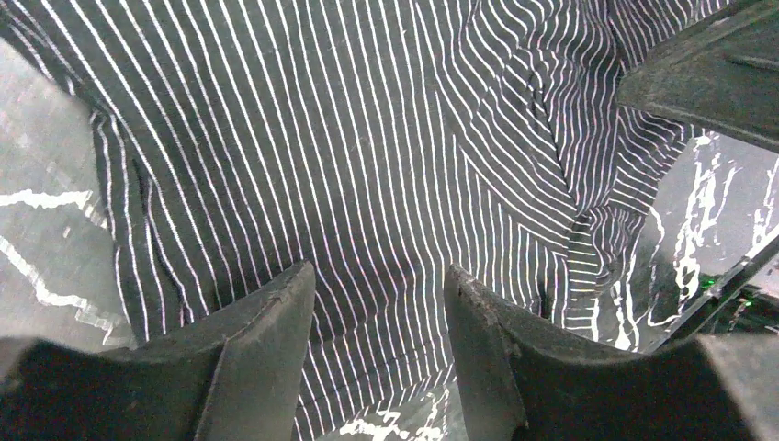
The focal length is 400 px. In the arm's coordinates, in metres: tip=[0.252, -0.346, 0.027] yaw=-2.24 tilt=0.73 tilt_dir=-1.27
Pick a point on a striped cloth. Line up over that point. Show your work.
Striped cloth: pixel (390, 138)
Going straight down, the gripper lands at: (364, 262)
Gap right in the image ≈ 0.012 m
Gap up in the image ≈ 0.048 m
Image right, in the arm's axes = (cos(yaw), sin(yaw)) = (cos(-2.24), sin(-2.24)) = (-0.620, -0.784)
Image up, in the arm's axes = (-sin(yaw), cos(yaw)) = (0.784, -0.620)
Move = gap right × image right + gap up × image up = 0.012 × (-0.620, -0.784) + 0.048 × (0.784, -0.620) = (0.030, -0.039) m
Target = tip + move = (0.252, -0.346) + (0.030, -0.039) = (0.282, -0.385) m
Length of the move = √(0.030² + (-0.039)²) = 0.049 m
Lined up already (within 0.02 m)? 0.049 ≥ 0.02, so no
